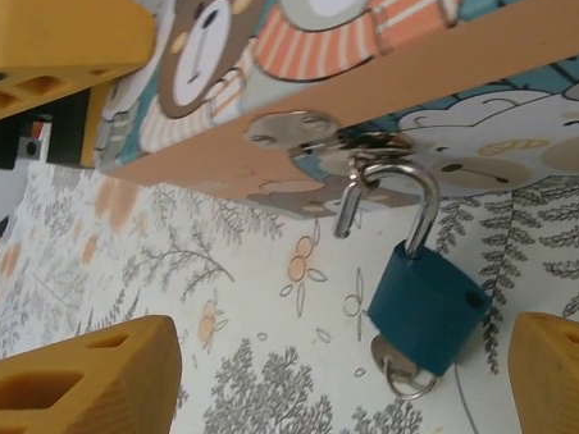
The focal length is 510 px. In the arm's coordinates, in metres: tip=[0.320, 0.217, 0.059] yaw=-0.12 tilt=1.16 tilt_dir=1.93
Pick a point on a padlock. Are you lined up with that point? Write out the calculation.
Padlock: pixel (427, 307)
Spot straight below the gripper: (446, 353)
Gap right in the image ≈ 0.001 m
Gap up in the image ≈ 0.009 m
Image right, in the arm's axes = (cos(yaw), sin(yaw)) = (cos(-0.12), sin(-0.12)) = (0.993, -0.120)
Image up, in the arm's axes = (-sin(yaw), cos(yaw)) = (0.120, 0.993)
Move = gap right × image right + gap up × image up = 0.001 × (0.993, -0.120) + 0.009 × (0.120, 0.993) = (0.002, 0.009) m
New position = tip + move = (0.320, 0.217) + (0.002, 0.009) = (0.322, 0.226) m
Length of the move = √(0.002² + 0.009²) = 0.009 m
Lined up (within 0.02 m)? 0.009 < 0.02, so yes
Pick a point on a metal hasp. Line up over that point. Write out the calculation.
Metal hasp: pixel (364, 177)
Spot straight below the gripper: (446, 353)
Gap right in the image ≈ 0.004 m
Gap up in the image ≈ 0.033 m
Image right, in the arm's axes = (cos(yaw), sin(yaw)) = (cos(-0.12), sin(-0.12)) = (0.993, -0.120)
Image up, in the arm's axes = (-sin(yaw), cos(yaw)) = (0.120, 0.993)
Move = gap right × image right + gap up × image up = 0.004 × (0.993, -0.120) + 0.033 × (0.120, 0.993) = (0.008, 0.032) m
New position = tip + move = (0.320, 0.217) + (0.008, 0.032) = (0.328, 0.249) m
Length of the move = √(0.008² + 0.032²) = 0.033 m
Lined up before the move (within 0.02 m)? 0.033 ≥ 0.02, so no
